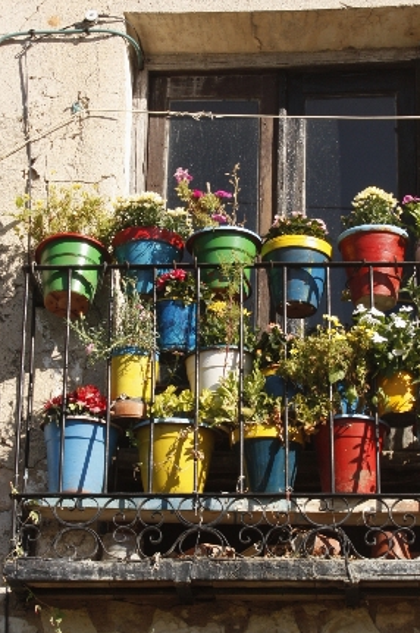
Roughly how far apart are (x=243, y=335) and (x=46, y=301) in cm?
82

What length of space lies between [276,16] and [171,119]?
26.4 inches

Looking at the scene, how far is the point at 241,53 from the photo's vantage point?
271 inches

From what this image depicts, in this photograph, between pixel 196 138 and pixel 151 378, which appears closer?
pixel 151 378

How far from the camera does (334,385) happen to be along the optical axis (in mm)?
5495

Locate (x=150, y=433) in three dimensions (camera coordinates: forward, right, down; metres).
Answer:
(5.43, -0.22, 0.43)

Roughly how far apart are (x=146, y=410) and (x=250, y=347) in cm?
48

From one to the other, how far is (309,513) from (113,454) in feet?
2.69

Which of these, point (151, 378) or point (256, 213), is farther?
point (256, 213)

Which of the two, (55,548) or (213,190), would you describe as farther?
(213,190)

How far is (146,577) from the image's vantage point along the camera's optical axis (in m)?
5.09

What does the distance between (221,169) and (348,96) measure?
2.28ft

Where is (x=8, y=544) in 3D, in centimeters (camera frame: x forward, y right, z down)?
(564, -76, 86)

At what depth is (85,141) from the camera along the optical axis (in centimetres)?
634

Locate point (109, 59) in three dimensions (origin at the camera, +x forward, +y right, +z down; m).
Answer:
(6.49, -0.44, -1.12)

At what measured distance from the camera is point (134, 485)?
576 cm

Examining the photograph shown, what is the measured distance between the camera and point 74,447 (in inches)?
215

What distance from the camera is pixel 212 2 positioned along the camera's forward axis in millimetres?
6578

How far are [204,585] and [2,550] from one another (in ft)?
2.87

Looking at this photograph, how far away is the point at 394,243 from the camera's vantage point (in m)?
5.89

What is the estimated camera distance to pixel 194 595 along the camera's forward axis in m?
5.33
